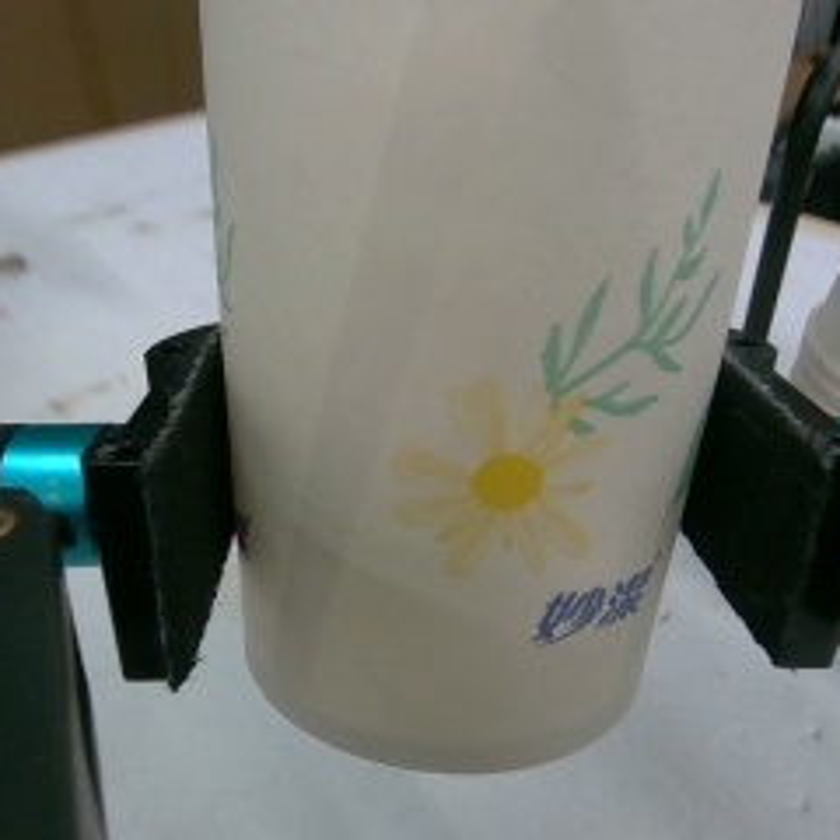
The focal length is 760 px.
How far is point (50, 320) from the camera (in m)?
0.343
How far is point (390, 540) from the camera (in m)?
0.069
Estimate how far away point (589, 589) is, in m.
0.073
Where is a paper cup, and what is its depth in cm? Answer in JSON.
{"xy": [488, 155], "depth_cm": 5.6}
